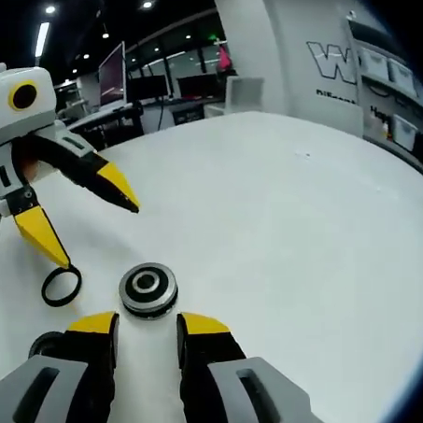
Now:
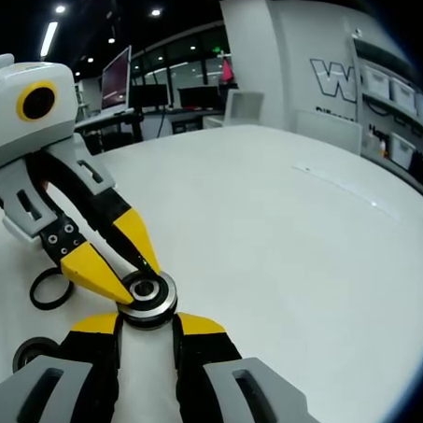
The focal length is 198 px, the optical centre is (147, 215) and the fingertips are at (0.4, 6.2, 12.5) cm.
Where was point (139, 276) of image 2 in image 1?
[141, 270]
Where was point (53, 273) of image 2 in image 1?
[63, 271]
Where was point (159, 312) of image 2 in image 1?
[160, 303]
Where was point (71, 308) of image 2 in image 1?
[80, 304]
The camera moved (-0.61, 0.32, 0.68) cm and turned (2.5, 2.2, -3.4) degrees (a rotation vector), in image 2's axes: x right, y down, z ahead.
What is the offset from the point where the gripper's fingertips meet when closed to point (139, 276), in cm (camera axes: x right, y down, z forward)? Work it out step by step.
In image 1: (141, 270)
Lens distortion: small
Corrected for the turn = (141, 270) rotated by (-2.5, -2.2, 3.4) degrees = (130, 279)
Shift in x = 130 - 139 = -9 px, too small to triangulate
Estimated depth ≈ 13.2 cm
Right of the camera = (x - centre x) × depth / focal length = (139 - 147) × 13.2 / 198 = -0.5 cm
Down from the camera = (y - centre y) × depth / focal length = (276 - 215) × 13.2 / 198 = 4.1 cm
From the fingertips = (right, down, depth) - fingertips = (-0.5, 4.1, 13.2) - (0.4, 6.2, 12.5) = (-0.9, -2.1, 0.7) cm
Between the fingers? no
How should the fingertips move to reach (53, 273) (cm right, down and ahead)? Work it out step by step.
In image 1: (63, 271)
Lens distortion: too large to triangulate
Estimated depth ≈ 16.8 cm
Right of the camera ≈ -9.0 cm
Down from the camera ≈ 5.5 cm
From the fingertips = (right, down, depth) - fingertips = (-9.0, 5.5, 16.8) - (0.4, 6.2, 12.5) = (-9.4, -0.7, 4.3) cm
Between the fingers? no
